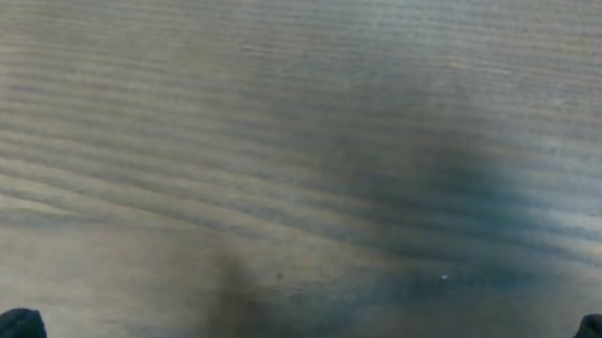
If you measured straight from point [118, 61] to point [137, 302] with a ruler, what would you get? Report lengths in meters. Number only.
0.120
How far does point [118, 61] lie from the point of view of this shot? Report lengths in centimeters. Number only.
26.7
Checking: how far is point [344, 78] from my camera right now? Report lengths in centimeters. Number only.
24.7
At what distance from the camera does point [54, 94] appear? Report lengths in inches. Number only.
10.3
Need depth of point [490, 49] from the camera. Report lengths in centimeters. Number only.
24.6
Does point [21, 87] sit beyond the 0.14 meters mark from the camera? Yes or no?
yes
